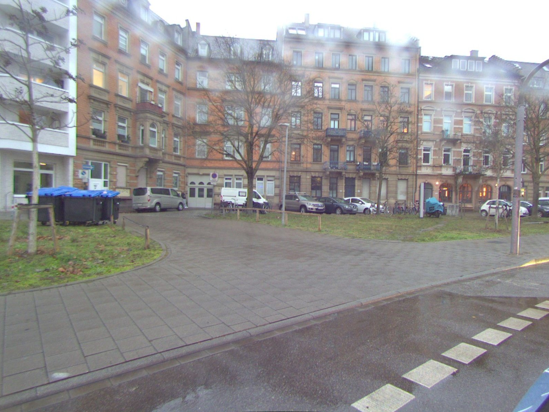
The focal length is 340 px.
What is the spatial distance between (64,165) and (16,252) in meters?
20.6

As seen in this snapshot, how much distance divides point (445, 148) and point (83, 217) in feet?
127

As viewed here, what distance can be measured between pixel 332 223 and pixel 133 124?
2138cm

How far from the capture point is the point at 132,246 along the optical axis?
9085mm

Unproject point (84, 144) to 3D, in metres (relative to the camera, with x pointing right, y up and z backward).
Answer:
(-14.16, 4.44, -25.72)

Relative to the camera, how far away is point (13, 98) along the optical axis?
6532 millimetres

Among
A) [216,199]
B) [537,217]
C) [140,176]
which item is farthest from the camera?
[216,199]

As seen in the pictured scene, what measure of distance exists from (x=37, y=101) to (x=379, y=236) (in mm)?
10696

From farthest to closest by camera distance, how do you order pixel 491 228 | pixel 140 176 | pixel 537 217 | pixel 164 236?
pixel 140 176 > pixel 537 217 > pixel 491 228 > pixel 164 236

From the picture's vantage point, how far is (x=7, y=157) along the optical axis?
880 inches

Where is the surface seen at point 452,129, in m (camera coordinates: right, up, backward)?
(21.15, 8.68, -39.77)

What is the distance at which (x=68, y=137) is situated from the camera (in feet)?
79.5

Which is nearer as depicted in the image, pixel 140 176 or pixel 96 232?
pixel 96 232

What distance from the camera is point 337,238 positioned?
37.3 ft

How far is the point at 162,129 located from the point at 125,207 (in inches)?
302

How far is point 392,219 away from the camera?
21.0 m

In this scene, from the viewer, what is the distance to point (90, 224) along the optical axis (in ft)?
50.0

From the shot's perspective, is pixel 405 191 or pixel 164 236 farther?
pixel 405 191

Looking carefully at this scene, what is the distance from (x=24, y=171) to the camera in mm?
27541

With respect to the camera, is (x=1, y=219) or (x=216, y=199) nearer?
(x=1, y=219)

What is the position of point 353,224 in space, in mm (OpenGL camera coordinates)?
(3874, -872, -16492)

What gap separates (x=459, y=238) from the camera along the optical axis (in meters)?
12.4

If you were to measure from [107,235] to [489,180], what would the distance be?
42896 millimetres
